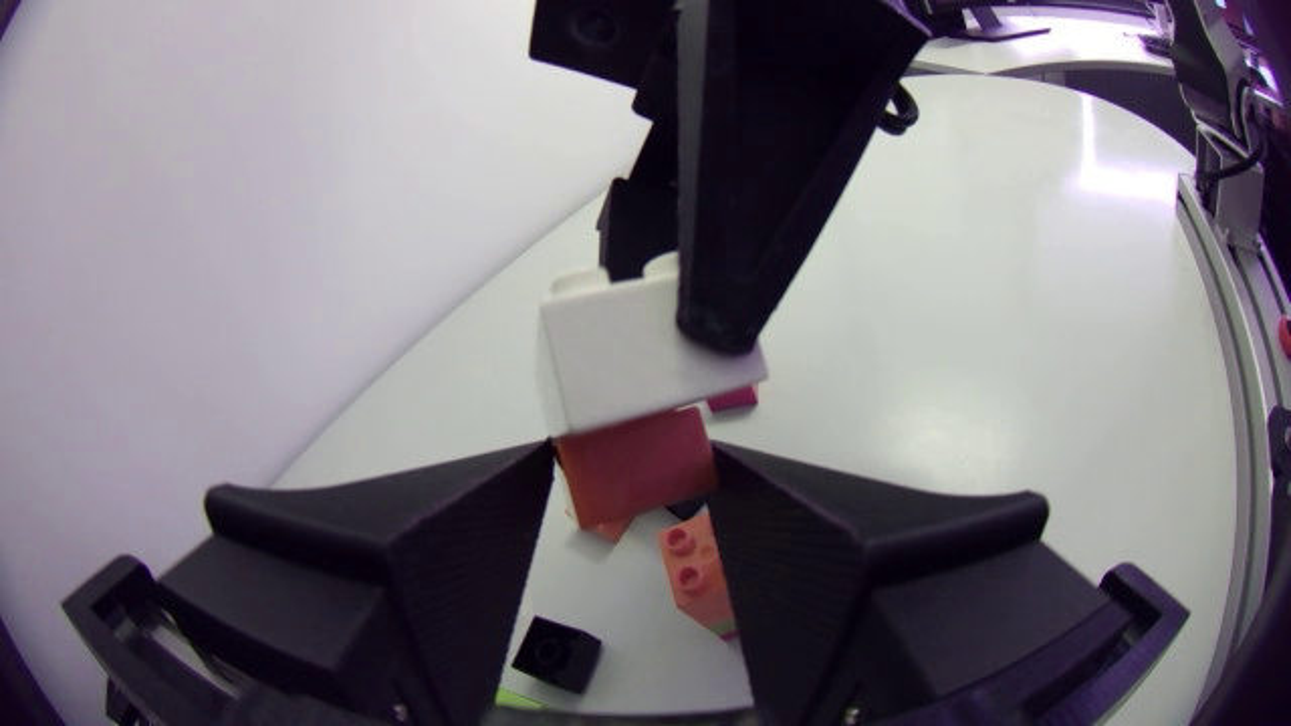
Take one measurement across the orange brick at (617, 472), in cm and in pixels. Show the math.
True size ≈ 3.0 cm
Edge pixels: (569, 484), (708, 450)
Apparent size = sqrt((708 - 569)^2 + (484 - 450)^2) = 143 px
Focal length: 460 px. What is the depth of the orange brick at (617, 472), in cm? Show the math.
Depth = focal length * true size / apparent size = 460 * 3.0 / 143 = 9.7 cm
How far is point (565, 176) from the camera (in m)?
0.785
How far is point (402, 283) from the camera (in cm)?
63.3
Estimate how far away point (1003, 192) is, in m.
0.307
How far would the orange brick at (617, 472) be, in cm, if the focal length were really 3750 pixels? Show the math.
Depth = focal length * true size / apparent size = 3750 * 3.0 / 143 = 78.7 cm
